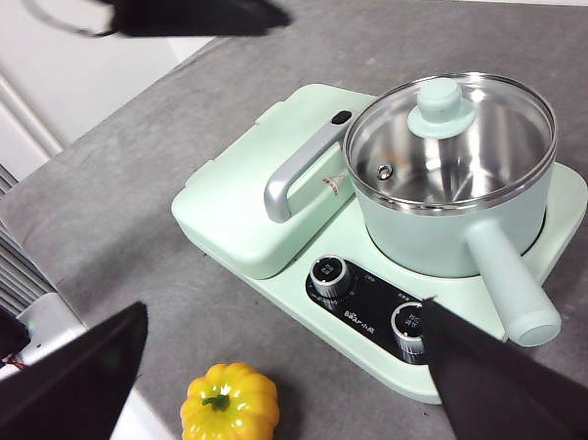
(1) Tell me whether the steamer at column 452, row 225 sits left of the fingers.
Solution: No.
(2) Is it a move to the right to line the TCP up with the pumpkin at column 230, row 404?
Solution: No.
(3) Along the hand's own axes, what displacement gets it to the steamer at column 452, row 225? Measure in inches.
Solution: 4.7 inches to the right, 2.1 inches down and 7.3 inches forward.
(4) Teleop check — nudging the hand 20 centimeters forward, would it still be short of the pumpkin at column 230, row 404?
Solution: No.
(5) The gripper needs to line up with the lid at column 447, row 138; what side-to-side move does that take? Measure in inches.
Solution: 4.9 inches to the right.
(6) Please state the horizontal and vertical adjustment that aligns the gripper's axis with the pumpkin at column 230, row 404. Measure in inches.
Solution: 1.7 inches to the left and 8.1 inches down.
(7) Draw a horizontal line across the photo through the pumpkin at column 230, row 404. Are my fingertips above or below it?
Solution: Above.
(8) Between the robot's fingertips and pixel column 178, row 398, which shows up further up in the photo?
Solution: The robot's fingertips.
